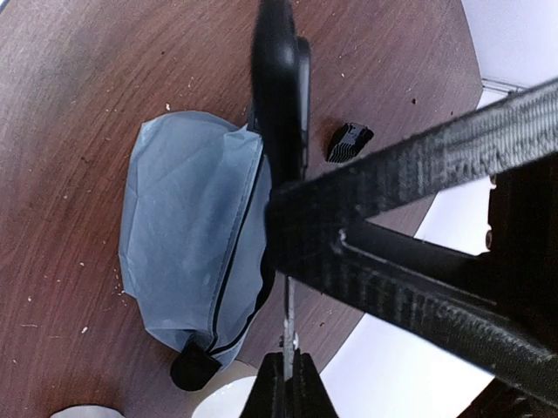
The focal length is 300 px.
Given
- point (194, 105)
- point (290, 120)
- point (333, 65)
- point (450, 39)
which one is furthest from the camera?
point (450, 39)

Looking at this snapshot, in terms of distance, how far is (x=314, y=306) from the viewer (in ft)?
1.463

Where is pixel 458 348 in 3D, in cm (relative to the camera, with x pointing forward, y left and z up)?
(4.4, -3.2, -2.6)

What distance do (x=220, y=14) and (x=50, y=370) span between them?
1.256 feet

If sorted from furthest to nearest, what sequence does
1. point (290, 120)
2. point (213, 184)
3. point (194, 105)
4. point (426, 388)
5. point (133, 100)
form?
point (426, 388)
point (194, 105)
point (133, 100)
point (213, 184)
point (290, 120)

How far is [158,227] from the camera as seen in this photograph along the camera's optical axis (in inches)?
6.76

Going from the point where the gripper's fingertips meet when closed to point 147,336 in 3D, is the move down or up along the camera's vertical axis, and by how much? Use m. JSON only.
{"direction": "down", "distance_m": 0.086}

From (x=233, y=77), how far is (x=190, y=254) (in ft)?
0.511

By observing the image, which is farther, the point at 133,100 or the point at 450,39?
the point at 450,39

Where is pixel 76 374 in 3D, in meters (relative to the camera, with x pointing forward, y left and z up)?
(0.232, 0.226, -0.183)

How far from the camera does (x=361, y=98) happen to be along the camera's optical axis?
0.337 m

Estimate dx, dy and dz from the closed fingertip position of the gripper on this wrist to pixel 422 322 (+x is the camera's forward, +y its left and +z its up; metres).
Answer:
(-0.045, -0.024, 0.033)

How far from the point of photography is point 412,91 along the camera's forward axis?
0.399 metres

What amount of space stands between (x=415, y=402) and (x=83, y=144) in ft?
2.225

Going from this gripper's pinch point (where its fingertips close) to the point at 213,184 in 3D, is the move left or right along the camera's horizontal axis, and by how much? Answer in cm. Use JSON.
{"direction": "left", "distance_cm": 3.9}

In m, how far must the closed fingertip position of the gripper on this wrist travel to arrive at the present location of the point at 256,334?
0.323

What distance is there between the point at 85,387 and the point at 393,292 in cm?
37.1

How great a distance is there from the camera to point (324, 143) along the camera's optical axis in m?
0.327

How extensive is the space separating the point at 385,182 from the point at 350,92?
31.0 cm

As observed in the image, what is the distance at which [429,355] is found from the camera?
0.501m

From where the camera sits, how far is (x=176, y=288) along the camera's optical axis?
6.66 inches

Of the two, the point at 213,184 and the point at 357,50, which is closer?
the point at 213,184

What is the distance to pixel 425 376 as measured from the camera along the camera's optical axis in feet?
1.592

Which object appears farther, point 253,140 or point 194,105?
point 194,105

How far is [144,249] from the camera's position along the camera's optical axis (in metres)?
0.180

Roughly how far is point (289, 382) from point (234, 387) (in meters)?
0.279

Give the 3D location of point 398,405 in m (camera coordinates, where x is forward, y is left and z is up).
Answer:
(0.490, -0.240, -0.415)
